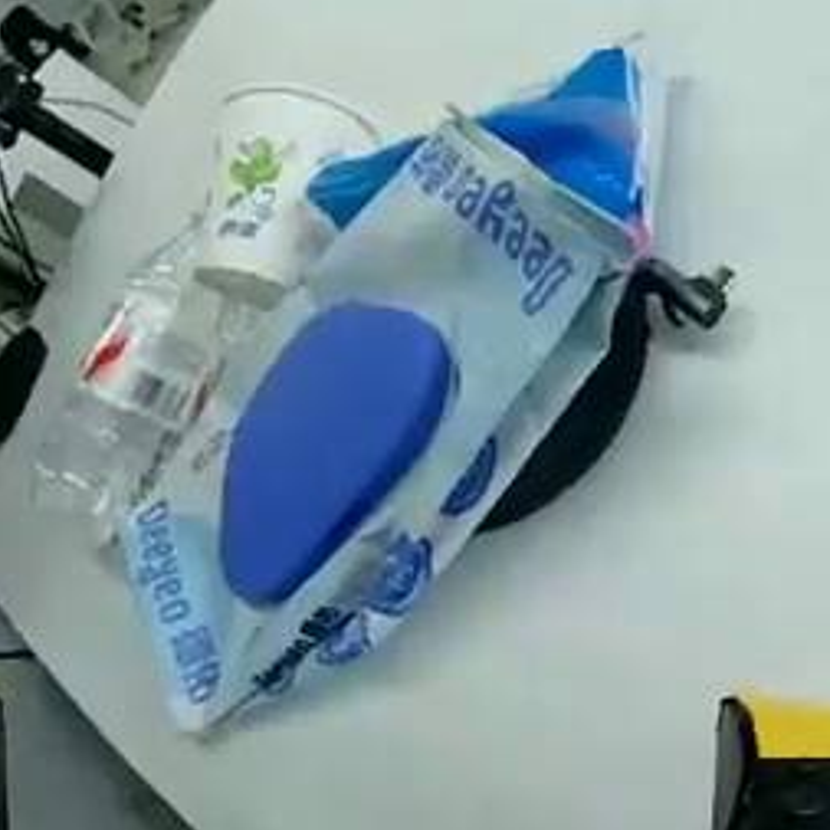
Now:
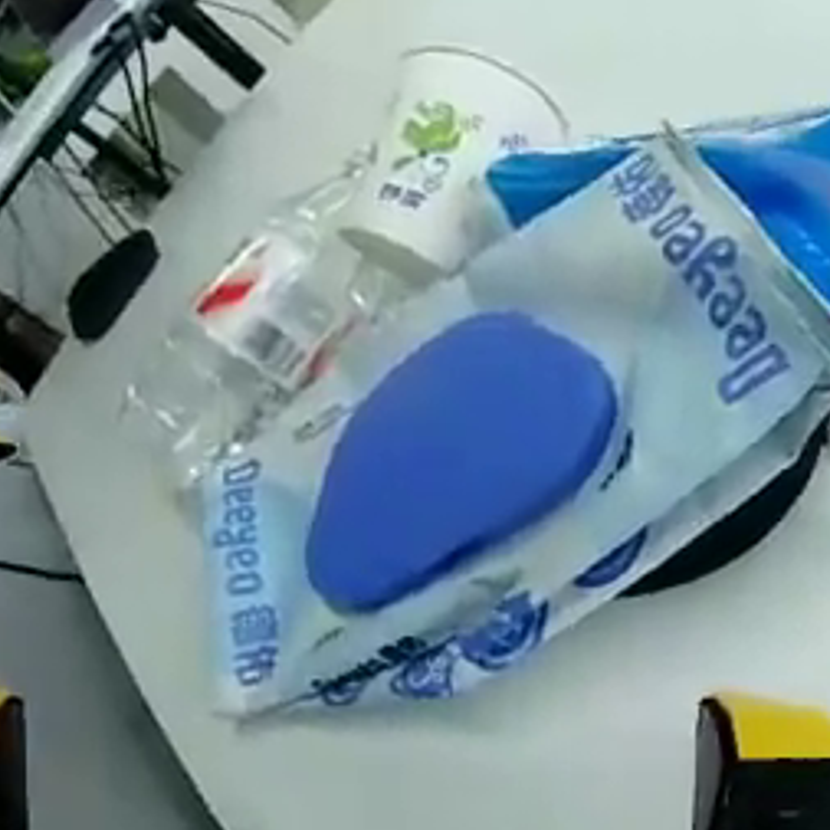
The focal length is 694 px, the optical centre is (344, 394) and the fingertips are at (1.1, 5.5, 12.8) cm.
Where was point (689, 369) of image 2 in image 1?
[497, 300]
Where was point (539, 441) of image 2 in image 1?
[390, 400]
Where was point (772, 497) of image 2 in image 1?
[601, 391]
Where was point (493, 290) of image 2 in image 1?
[329, 288]
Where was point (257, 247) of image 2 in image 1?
[126, 309]
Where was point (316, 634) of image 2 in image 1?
[246, 635]
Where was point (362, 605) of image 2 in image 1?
[277, 594]
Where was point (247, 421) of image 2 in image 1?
[150, 468]
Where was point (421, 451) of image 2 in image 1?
[297, 442]
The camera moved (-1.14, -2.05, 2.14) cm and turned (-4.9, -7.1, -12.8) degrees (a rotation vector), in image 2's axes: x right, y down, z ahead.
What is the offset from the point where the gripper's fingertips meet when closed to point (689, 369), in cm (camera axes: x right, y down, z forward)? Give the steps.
Same point in image 1: (497, 300)
Lens distortion: noticeable, but triangulation still works here
Corrected for the turn = (497, 300) rotated by (4.9, 7.1, 12.8) degrees = (617, 283)
Disparity in y = 283 - 369 = -86 px
Pixels from centre = 283 - 394 = -111 px
Depth = (focal length * move down - pixels from centre * move ahead) / disparity = (694 * (-2.05) - (-111) * 2.14) / (-86) = (-1422.7 - (-237.54)) / (-86) = -1185.16 / (-86) = 13.8 cm
Right of the camera ~ 7.6 cm
Down from the camera ~ -0.6 cm
From the fingertips = (right, down, depth) - fingertips = (7.6, -0.6, 13.8) - (1.1, 5.5, 12.8) = (6.5, -6.1, 1.0) cm
Between the fingers? no
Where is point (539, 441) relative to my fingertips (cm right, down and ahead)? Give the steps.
Same point in image 1: (390, 400)
Lens distortion: small
Corrected for the turn = (390, 400) rotated by (4.9, 7.1, 12.8) degrees = (481, 361)
Disparity in y = 361 - 441 = -80 px
Pixels from centre = 361 - 394 = -33 px
Depth = (focal length * move down - pixels from centre * move ahead) / disparity = (694 * (-2.05) - (-33) * 2.14) / (-80) = (-1422.7 - (-70.62)) / (-80) = -1352.08 / (-80) = 16.9 cm
Right of the camera ~ 4.9 cm
Down from the camera ~ 1.2 cm
From the fingertips = (right, down, depth) - fingertips = (4.9, 1.2, 16.9) - (1.1, 5.5, 12.8) = (3.8, -4.3, 4.1) cm
Between the fingers? no
